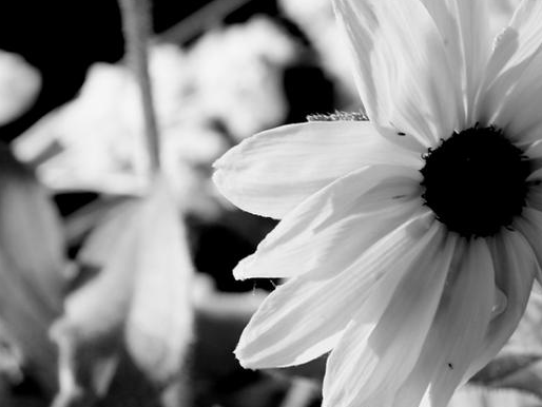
Q: For my lab report, what is the width of the flower disc floret?
A: ~16 millimetres
Q: How far from the white petal @ <438, 355> is the flower @ <467, 180>?
A: ~26 millimetres
